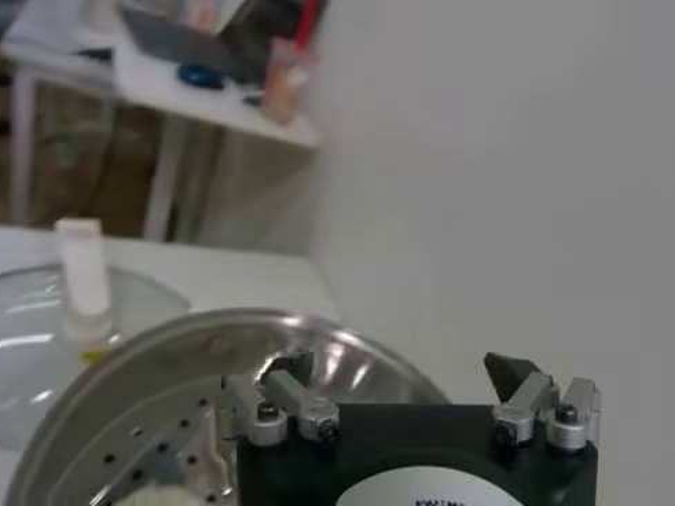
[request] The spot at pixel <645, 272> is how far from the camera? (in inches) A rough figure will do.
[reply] About 15 in.
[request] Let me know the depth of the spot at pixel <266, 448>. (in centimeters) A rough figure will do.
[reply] About 15 cm.
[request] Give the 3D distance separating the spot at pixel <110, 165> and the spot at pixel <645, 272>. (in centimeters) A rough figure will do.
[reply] About 217 cm.
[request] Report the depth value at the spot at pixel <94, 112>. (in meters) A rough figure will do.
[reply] About 2.15 m.
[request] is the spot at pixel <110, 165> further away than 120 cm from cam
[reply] Yes.
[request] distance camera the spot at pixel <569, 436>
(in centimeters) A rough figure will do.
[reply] About 14 cm.
